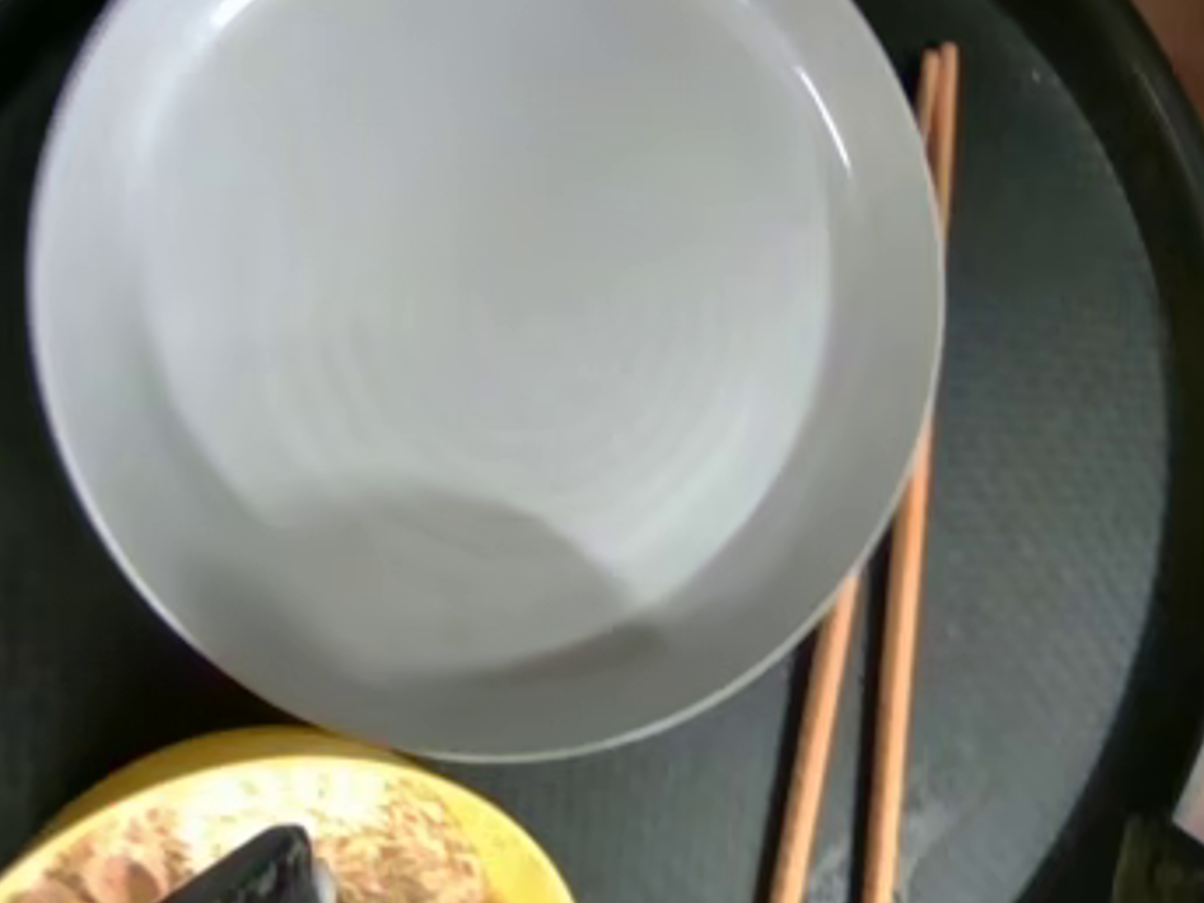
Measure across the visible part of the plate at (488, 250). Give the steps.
Real size ≈ 18.6 cm
Edge pixels: (29, 304), (939, 304)
Size in pixels = 939 − 29 = 910 px
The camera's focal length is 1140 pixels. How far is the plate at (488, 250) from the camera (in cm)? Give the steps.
Distance = focal length × real size / size in pixels = 1140 × 18.6 / 910 = 23.3 cm
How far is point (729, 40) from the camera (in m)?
0.250
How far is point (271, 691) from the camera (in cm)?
21.7
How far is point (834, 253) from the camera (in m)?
0.274
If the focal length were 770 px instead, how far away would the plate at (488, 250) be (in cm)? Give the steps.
Distance = focal length × real size / size in pixels = 770 × 18.6 / 910 = 15.7 cm
